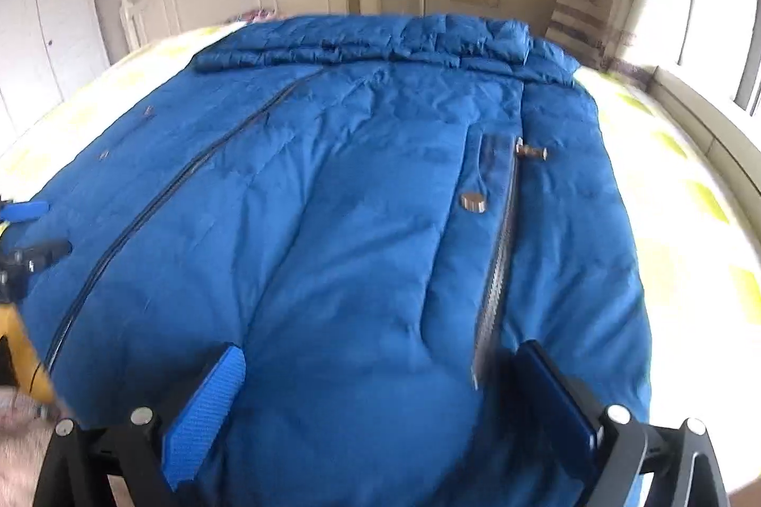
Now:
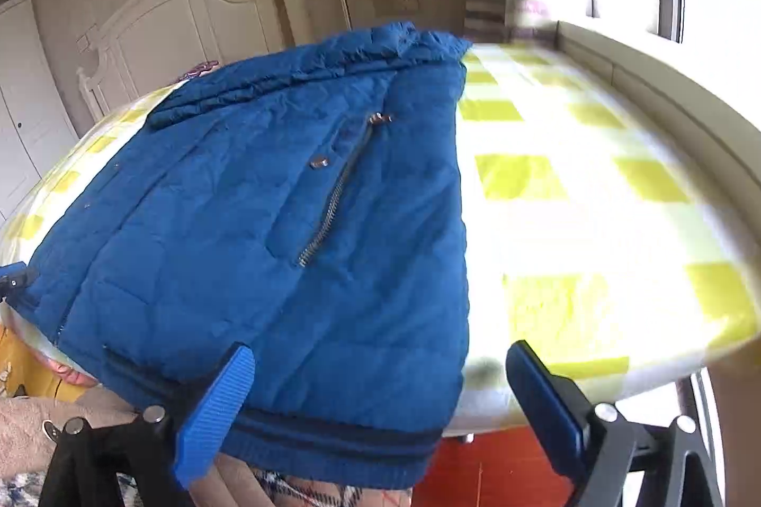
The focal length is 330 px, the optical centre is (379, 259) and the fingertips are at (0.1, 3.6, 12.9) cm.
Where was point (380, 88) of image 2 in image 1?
[513, 101]
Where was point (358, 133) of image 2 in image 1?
[508, 164]
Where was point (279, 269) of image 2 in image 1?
[450, 389]
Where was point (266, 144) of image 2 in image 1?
[380, 141]
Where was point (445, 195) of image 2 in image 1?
[638, 315]
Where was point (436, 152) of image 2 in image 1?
[623, 241]
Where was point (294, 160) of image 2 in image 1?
[432, 185]
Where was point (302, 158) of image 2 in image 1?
[443, 185]
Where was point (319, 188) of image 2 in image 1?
[481, 249]
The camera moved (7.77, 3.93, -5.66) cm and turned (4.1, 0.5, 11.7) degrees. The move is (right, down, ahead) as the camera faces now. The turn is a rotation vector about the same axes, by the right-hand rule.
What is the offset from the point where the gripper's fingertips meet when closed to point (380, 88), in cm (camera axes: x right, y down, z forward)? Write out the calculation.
Same point in image 1: (513, 101)
Lens distortion: too large to triangulate
Estimated depth ≈ 28.9 cm
Right of the camera ≈ 0.1 cm
Down from the camera ≈ -16.6 cm
From the fingertips = (right, down, depth) - fingertips = (0.1, -16.6, 28.9) - (0.1, 3.6, 12.9) = (0.0, -20.2, 16.0) cm
If I closed now, would that point be between the fingertips? no
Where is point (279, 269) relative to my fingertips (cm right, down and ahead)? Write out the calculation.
Same point in image 1: (450, 389)
Lens distortion: small
Corrected for the turn = (450, 389) rotated by (-4.1, -0.5, -11.7) degrees = (477, 399)
Disparity in x = 477 - 279 = 198 px
Pixels from centre = 477 - 379 = 98 px
Depth = (focal length · move right - pixels from centre · move ahead) / disparity = (330 · 7.77 - 98 · (-5.66)) / 198 = (2564.1 - (-554.68)) / 198 = 3118.78 / 198 = 15.8 cm
Right of the camera = (x - centre x) · depth / focal length = (279 - 379) · 15.8 / 330 = -4.8 cm
Down from the camera = (y - centre y) · depth / focal length = (269 - 259) · 15.8 / 330 = 0.5 cm
From the fingertips = (right, down, depth) - fingertips = (-4.8, 0.5, 15.8) - (0.1, 3.6, 12.9) = (-4.9, -3.1, 2.9) cm
If I closed now, would that point be between the fingertips? no
